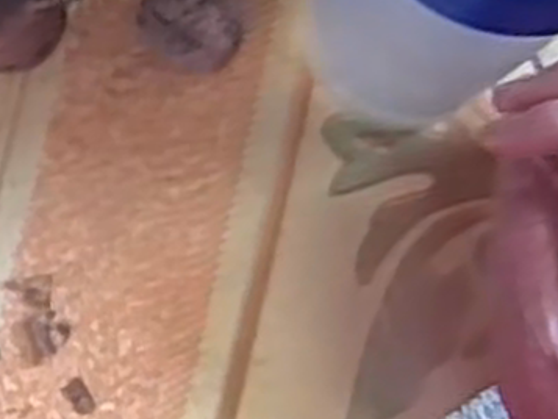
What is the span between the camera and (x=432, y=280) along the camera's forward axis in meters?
0.428

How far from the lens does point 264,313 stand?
0.429m

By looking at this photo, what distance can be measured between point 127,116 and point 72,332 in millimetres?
75

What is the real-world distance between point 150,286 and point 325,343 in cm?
6.2

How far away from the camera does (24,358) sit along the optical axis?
415 millimetres

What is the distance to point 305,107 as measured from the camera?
0.430 metres

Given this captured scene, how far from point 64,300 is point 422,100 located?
0.444 ft

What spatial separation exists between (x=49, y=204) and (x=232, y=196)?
6.2cm

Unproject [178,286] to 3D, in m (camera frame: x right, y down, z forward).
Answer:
(-0.034, 0.026, 0.425)

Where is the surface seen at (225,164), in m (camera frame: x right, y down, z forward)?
(-0.018, -0.015, 0.427)

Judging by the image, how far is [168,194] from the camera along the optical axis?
42.6cm

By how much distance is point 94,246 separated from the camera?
1.385 feet

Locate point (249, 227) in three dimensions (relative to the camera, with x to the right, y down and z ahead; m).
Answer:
(-0.010, 0.006, 0.427)

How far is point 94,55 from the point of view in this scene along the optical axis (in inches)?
16.82

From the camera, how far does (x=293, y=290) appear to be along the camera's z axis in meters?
0.429

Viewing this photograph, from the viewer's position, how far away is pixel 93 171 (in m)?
0.423
